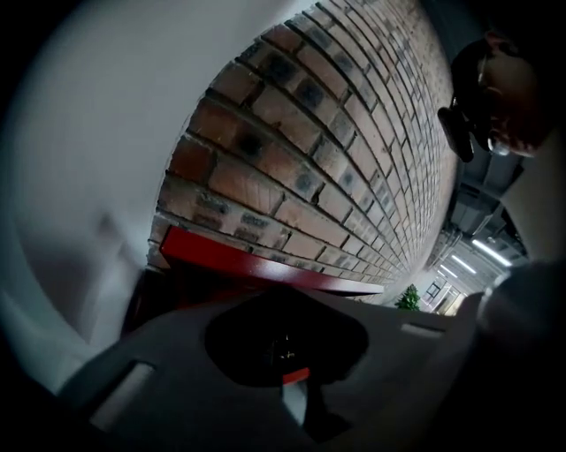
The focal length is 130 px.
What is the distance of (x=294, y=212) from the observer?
0.824ft

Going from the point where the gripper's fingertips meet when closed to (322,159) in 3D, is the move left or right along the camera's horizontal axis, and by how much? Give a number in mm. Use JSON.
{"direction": "right", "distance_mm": 64}

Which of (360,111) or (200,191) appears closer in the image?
(200,191)

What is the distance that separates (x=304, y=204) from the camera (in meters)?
0.251

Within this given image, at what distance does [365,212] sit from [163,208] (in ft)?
1.488

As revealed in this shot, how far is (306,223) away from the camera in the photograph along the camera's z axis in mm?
275

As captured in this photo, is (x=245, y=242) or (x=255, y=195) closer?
(x=255, y=195)

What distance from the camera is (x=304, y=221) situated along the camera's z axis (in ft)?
0.886

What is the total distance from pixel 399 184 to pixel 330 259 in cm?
35.6

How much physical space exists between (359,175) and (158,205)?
0.387 m

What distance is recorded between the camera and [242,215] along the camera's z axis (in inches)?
8.46

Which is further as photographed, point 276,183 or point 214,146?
point 276,183

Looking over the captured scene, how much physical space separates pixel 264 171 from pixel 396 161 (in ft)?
1.321

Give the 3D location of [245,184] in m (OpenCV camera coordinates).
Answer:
(-0.056, -0.057, 0.194)

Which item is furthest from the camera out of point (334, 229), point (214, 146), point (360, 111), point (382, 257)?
point (382, 257)

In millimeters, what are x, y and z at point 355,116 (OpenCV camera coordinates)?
(143, -210, 201)

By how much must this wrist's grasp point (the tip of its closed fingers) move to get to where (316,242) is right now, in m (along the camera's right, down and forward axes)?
(0.075, -0.005, 0.205)

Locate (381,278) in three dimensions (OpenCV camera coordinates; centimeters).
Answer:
(73.0, 41.5, 80.1)

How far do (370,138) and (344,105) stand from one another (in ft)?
0.340

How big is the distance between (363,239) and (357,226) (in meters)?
0.091

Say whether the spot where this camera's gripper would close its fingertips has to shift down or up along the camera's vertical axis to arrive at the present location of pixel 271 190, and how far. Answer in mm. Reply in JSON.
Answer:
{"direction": "up", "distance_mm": 106}

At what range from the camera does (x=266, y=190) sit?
0.210 m

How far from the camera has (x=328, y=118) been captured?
0.189 meters

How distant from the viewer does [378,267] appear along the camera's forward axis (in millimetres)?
630

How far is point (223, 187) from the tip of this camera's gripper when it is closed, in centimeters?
15.9

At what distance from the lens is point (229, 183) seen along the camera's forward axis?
0.603ft

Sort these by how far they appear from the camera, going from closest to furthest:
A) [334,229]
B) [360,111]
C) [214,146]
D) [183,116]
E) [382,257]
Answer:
1. [183,116]
2. [214,146]
3. [360,111]
4. [334,229]
5. [382,257]
